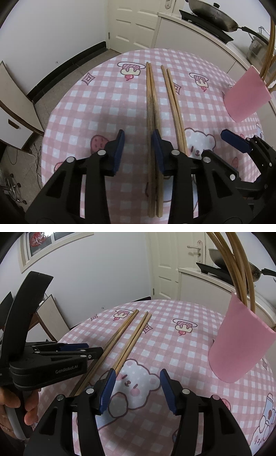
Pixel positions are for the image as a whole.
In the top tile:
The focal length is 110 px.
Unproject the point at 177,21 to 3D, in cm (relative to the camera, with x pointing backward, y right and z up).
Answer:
(-32.7, 16.5, 36.2)

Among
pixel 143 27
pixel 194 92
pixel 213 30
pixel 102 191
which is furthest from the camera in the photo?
pixel 143 27

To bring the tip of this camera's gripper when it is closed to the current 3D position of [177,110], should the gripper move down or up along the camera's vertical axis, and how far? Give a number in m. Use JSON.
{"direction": "up", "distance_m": 0.029}

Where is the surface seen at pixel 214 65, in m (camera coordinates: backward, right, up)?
(-0.265, 0.244, 0.133)

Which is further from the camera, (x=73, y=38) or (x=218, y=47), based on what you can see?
(x=73, y=38)

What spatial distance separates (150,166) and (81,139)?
0.301 ft

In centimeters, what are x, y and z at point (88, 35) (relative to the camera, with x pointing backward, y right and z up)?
(-106.6, -67.6, 94.3)

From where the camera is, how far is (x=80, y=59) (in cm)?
122.1

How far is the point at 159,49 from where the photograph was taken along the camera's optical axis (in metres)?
0.248

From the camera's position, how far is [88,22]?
91.6 cm

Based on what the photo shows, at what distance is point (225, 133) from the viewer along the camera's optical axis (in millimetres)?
115

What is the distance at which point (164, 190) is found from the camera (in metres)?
0.096

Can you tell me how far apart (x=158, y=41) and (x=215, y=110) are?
0.448 metres

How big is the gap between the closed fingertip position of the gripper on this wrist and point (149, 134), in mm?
14

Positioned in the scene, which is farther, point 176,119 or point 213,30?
point 213,30

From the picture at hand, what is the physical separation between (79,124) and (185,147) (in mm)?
144

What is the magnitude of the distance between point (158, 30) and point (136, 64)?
1.207ft

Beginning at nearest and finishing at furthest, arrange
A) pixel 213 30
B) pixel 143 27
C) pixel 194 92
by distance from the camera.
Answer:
pixel 194 92 → pixel 213 30 → pixel 143 27

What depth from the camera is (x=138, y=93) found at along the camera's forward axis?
0.538 ft

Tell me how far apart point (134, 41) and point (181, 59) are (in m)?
1.108

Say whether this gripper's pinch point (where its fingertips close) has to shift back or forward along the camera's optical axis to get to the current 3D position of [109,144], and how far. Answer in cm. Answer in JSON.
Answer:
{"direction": "back", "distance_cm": 3.8}

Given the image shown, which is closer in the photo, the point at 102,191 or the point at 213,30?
the point at 102,191

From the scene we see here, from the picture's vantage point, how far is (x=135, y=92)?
164 mm

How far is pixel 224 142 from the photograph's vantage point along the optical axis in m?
0.135

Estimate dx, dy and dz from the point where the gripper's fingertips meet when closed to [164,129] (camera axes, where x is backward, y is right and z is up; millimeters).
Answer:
(-7, 35, 3)

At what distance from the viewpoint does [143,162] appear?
0.113 metres

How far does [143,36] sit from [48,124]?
1.201 meters
